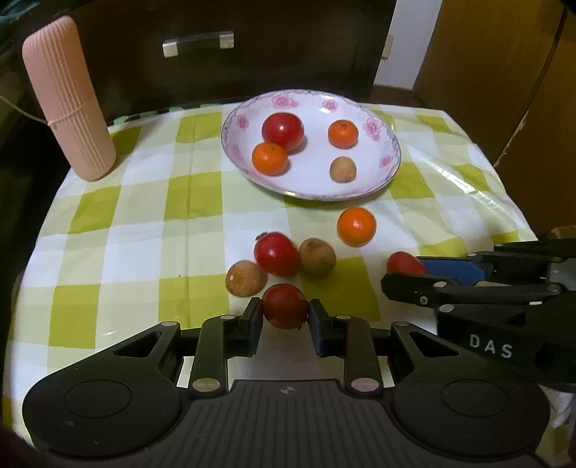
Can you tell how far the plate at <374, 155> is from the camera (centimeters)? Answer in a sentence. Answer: The plate at <374, 155> sits 27.2cm from the camera.
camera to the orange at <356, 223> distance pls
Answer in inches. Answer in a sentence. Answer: Looking through the camera, the orange at <356, 223> is about 8.2in away.
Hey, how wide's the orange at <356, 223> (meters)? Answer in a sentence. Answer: Measured across, the orange at <356, 223> comes to 0.032m.
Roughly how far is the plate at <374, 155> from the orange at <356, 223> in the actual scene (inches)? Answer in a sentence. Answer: A straight line from the plate at <374, 155> to the orange at <356, 223> would be 4.3in long.
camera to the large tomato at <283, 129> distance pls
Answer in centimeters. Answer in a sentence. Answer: Relative to the camera, the large tomato at <283, 129> sits at a depth of 24.6cm.
